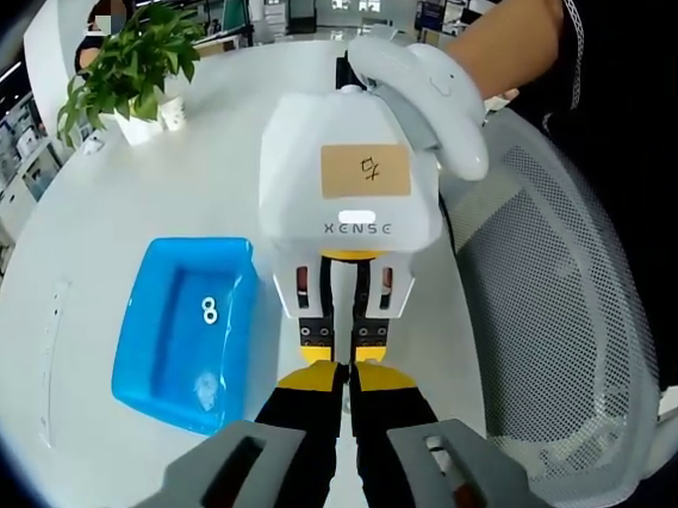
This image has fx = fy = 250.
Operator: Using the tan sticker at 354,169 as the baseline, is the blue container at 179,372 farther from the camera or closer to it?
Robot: farther
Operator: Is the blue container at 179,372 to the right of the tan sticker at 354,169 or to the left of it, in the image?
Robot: left
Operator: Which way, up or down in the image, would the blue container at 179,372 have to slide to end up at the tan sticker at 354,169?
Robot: up
